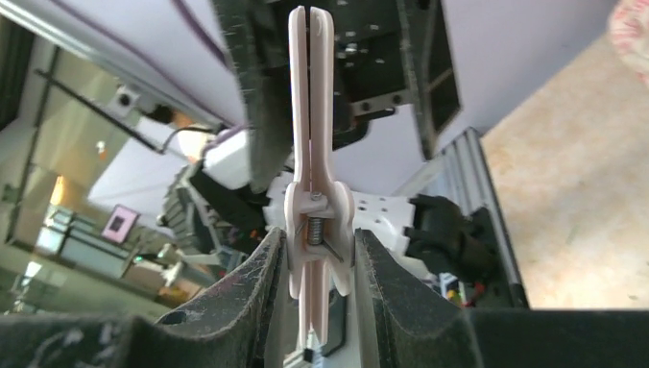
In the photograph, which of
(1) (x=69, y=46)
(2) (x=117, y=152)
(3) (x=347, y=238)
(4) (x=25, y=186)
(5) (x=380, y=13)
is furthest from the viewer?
(4) (x=25, y=186)

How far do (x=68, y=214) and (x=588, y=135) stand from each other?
4.640 meters

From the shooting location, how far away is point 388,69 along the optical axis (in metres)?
0.253

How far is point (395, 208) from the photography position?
1.800ft

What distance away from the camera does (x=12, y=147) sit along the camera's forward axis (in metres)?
3.892

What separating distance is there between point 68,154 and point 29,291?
156.1cm

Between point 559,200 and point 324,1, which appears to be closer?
point 324,1

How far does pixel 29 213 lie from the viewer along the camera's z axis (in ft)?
13.894

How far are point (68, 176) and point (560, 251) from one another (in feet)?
14.878

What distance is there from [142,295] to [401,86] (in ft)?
15.128

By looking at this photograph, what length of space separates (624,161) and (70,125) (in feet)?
14.534

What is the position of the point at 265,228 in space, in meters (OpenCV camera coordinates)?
(-0.082, 0.062, 0.589)

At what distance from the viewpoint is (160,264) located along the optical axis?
3473 mm

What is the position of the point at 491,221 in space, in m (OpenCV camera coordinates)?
(0.256, 0.057, 0.628)

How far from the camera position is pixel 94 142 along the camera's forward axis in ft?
12.679

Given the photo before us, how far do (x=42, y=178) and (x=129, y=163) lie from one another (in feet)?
5.070

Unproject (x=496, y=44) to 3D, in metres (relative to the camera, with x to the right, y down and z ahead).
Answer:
(0.296, -0.239, 0.697)

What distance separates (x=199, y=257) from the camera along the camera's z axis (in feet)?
2.805

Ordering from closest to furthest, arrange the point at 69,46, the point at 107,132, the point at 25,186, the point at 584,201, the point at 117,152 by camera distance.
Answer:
the point at 584,201 → the point at 69,46 → the point at 117,152 → the point at 107,132 → the point at 25,186

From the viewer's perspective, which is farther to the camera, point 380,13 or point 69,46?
point 69,46

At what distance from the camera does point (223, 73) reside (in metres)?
0.781

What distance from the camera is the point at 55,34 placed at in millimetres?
736
